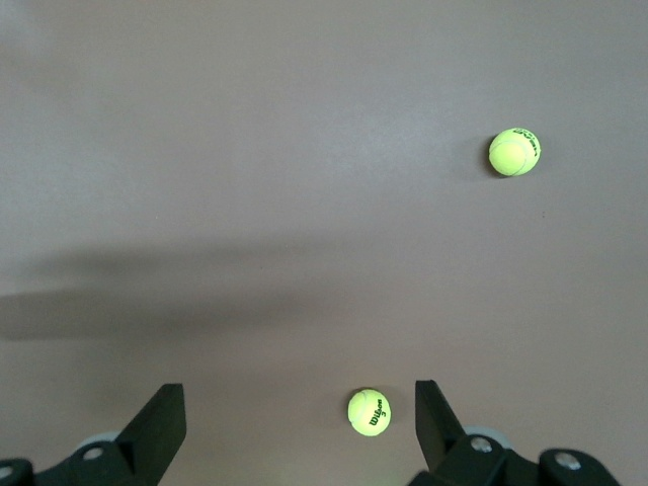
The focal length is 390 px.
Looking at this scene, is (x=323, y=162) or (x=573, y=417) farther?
(x=573, y=417)

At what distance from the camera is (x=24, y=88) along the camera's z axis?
58.5 cm

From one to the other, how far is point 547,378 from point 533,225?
0.850 ft

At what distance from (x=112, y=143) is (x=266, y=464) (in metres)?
0.59

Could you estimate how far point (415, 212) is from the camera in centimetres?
60.6

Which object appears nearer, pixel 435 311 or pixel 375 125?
pixel 375 125

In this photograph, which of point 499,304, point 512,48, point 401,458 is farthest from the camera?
point 401,458

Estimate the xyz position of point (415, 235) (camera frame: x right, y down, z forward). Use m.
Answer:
(0.139, -0.014, 0.612)

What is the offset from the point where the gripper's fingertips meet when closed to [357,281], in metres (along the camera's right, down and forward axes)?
(0.061, 0.000, 0.461)

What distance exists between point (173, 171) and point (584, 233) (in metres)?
0.65

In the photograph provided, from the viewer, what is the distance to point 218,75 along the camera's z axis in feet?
1.90

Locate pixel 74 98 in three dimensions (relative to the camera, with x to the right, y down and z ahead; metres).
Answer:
(-0.381, -0.220, 0.586)

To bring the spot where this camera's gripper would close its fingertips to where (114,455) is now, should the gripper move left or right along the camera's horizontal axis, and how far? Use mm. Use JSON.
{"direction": "left", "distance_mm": 46}

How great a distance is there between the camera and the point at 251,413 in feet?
2.18

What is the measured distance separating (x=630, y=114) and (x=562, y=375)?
1.375 ft

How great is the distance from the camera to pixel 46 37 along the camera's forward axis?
57.3cm

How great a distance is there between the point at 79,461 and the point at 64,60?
0.67 meters

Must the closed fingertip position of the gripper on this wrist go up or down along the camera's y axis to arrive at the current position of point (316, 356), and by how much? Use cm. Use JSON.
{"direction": "down", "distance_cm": 12.6}

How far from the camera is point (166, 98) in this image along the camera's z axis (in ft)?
1.92

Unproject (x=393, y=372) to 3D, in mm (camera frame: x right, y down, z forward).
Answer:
(111, 212, 649)

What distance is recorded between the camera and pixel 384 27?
0.56 metres

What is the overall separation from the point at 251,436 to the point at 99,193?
1.554 feet

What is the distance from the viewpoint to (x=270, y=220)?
2.007ft

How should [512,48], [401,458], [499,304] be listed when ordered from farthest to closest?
[401,458] > [499,304] > [512,48]

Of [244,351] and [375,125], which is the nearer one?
[375,125]

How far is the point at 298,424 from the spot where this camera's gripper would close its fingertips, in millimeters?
563

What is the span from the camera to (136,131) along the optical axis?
593mm
